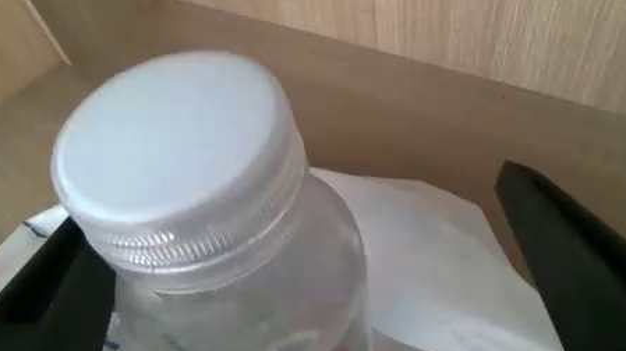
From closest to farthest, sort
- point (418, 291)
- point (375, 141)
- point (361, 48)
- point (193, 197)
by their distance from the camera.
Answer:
point (193, 197) < point (418, 291) < point (375, 141) < point (361, 48)

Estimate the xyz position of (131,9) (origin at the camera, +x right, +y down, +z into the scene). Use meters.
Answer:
(-0.203, -0.186, 0.507)

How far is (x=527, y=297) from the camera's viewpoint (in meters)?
0.148

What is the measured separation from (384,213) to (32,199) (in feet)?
0.986

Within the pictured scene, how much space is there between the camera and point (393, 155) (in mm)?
329

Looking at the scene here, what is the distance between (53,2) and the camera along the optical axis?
1.442ft

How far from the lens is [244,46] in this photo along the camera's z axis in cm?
45.0

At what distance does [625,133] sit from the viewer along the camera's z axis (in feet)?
1.049

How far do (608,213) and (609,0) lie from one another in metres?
0.124

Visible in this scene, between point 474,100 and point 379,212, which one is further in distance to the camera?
point 474,100

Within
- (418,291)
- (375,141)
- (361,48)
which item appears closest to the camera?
(418,291)

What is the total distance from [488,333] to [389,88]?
26.3 centimetres

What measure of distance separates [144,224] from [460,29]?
1.122ft

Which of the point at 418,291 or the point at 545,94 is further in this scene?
the point at 545,94

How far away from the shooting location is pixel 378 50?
0.411 metres

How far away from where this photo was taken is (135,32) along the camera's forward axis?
505mm

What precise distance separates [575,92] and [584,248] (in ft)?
0.927

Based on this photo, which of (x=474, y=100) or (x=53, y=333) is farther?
(x=474, y=100)

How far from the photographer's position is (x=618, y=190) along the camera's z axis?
0.289 meters

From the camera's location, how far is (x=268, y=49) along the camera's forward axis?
1.444 ft

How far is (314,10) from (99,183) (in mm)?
397

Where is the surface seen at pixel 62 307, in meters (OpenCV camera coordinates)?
(-0.044, 0.023, 0.075)

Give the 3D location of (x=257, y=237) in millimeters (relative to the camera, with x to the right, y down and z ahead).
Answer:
(-8, 9, 66)
